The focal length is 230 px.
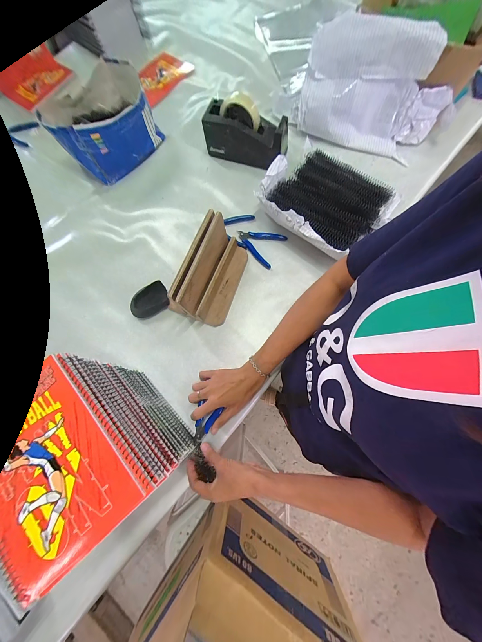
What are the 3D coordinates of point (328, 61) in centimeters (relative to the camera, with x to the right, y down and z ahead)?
(18.9, -55.9, 49.2)

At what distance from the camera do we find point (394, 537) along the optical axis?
28.2 cm

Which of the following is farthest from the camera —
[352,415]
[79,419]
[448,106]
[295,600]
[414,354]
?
[448,106]

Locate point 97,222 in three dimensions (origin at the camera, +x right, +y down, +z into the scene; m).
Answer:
(-0.350, -0.241, 0.556)

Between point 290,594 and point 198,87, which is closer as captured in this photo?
point 290,594

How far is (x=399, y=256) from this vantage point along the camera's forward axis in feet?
0.752

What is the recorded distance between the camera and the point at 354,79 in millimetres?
500

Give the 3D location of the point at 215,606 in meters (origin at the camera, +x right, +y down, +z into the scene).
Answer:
(-0.043, 0.483, 0.385)

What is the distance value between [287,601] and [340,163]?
0.903 metres

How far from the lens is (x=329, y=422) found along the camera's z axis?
290 millimetres

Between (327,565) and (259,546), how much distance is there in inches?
9.38

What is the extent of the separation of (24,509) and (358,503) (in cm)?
39.4

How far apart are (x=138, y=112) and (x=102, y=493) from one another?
704 mm

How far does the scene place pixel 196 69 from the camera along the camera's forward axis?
0.682m

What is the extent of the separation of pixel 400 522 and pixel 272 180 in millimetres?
625

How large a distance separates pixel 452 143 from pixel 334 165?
0.286 metres

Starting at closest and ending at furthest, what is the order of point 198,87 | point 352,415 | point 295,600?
point 352,415
point 295,600
point 198,87

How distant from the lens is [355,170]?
0.557 meters

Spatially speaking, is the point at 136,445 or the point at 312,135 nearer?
the point at 136,445

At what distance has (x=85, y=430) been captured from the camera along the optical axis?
0.260 m

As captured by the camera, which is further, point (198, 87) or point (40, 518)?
point (198, 87)

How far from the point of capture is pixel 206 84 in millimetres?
675

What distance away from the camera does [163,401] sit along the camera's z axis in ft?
1.524
